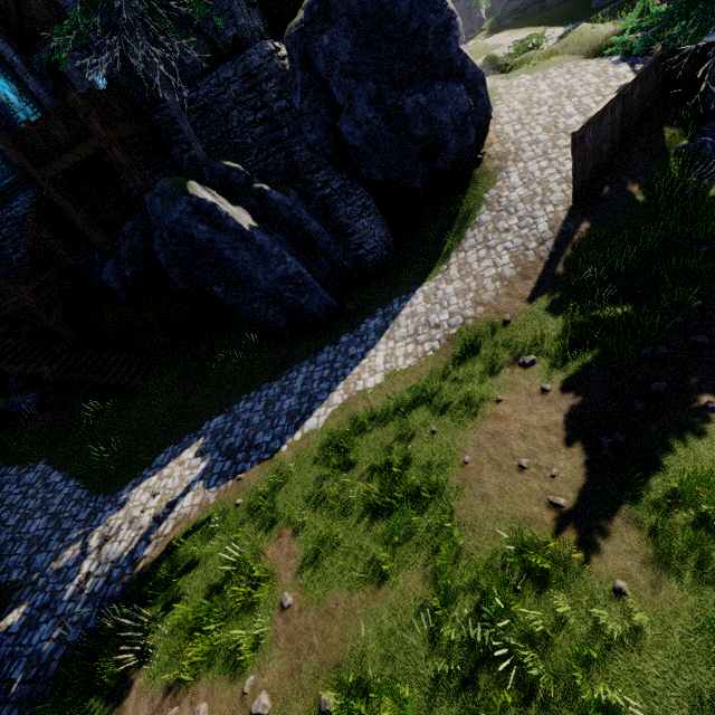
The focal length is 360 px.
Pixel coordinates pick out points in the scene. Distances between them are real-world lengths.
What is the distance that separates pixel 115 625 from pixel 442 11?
18.2m

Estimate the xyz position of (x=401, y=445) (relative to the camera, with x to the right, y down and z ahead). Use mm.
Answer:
(1024, 2035, 8297)

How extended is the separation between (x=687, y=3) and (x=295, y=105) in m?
11.1

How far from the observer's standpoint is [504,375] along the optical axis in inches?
337

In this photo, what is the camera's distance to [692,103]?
36.9 ft

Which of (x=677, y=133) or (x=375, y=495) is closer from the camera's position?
(x=375, y=495)

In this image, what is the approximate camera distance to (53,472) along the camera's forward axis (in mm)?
12734

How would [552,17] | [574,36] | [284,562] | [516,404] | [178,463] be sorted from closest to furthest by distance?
[284,562]
[516,404]
[178,463]
[574,36]
[552,17]

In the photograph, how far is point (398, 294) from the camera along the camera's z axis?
12.8 metres

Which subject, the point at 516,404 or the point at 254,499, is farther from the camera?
the point at 254,499

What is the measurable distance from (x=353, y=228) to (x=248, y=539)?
11.2 metres

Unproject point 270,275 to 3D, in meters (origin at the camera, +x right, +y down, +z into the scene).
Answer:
(-2.94, -2.78, 12.12)

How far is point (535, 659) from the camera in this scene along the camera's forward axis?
488cm

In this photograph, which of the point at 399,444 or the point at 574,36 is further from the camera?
the point at 574,36

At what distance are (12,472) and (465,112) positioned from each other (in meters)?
20.7

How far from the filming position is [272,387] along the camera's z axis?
1198 centimetres

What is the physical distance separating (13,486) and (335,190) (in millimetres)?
15738

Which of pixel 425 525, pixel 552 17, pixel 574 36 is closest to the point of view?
pixel 425 525

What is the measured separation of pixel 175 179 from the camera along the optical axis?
10.8 metres

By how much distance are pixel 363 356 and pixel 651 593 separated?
8084 millimetres

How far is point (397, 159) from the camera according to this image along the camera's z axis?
12.7 metres

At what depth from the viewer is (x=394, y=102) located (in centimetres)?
1121

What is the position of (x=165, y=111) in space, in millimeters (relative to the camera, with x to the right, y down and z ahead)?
(-7030, -9039, 13117)
